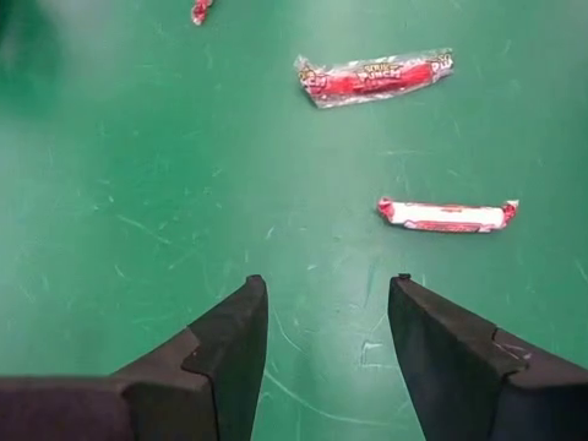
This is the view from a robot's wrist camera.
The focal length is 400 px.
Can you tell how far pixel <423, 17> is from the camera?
Looks like 11.1 in.
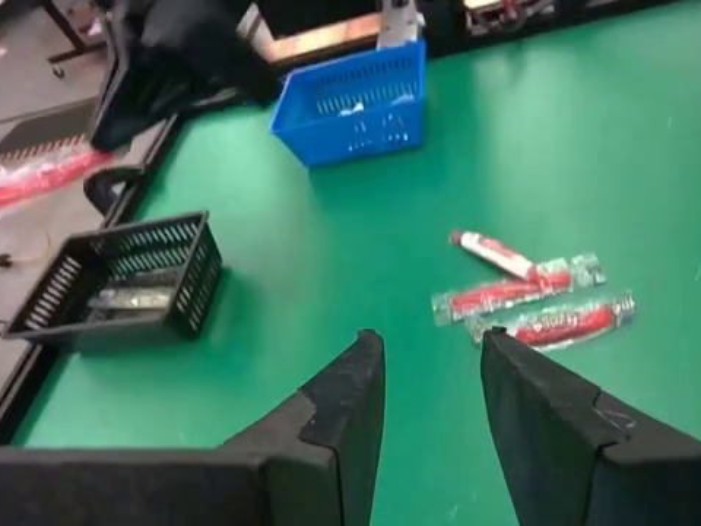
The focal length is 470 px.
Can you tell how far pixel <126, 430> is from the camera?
Looks like 14.1 in.
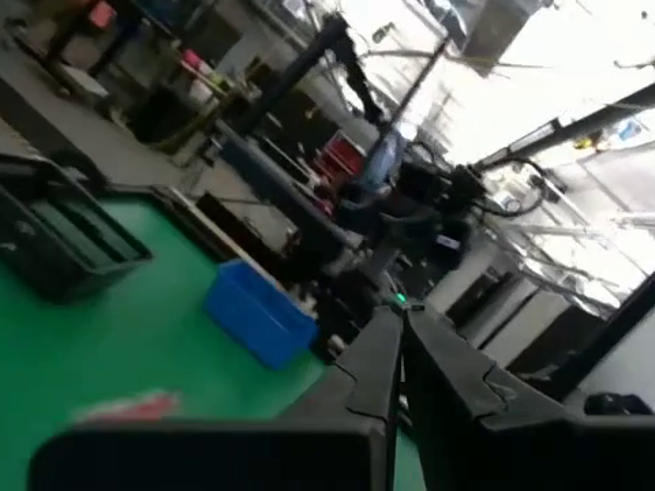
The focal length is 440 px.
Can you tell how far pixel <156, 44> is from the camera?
Looks like 170.0 in.
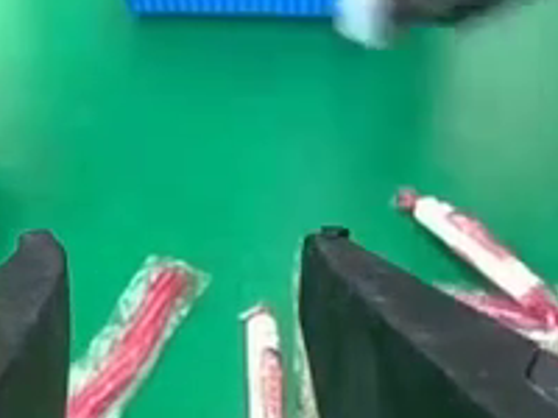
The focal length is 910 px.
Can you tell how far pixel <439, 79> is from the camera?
Looks like 19.0 in.
